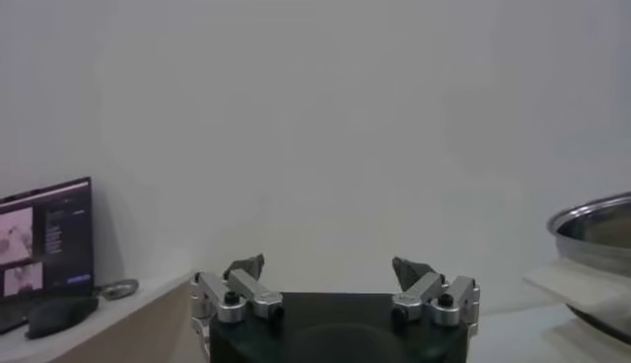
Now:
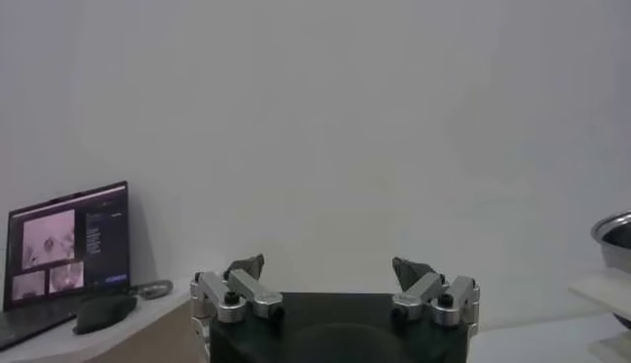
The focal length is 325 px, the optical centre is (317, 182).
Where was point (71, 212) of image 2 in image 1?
[29, 210]
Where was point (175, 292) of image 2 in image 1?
[142, 292]
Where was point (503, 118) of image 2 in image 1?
[470, 115]
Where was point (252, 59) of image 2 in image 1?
[222, 52]
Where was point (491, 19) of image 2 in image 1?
[459, 17]
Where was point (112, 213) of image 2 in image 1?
[75, 211]
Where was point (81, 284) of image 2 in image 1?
[40, 286]
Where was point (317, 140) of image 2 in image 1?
[289, 135]
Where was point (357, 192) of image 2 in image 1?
[328, 188]
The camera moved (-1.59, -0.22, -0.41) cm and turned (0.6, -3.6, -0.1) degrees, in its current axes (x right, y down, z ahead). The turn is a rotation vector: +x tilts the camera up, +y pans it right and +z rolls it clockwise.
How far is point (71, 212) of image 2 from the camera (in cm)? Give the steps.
Same point in image 1: (29, 210)
Lens distortion: small
Without the rotation = (29, 210) rotated by (-0.6, 3.6, 0.1) degrees = (63, 211)
Shift in x = 63 - 71 = -8 px, too small to triangulate
Depth ≈ 77.6 cm
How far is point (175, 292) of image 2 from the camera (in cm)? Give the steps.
Same point in image 1: (142, 292)
Lens distortion: small
Without the rotation = (142, 292) rotated by (-0.6, 3.6, 0.1) degrees = (167, 292)
Shift in x = 167 - 175 = -8 px, too small to triangulate
Depth ≈ 60.0 cm
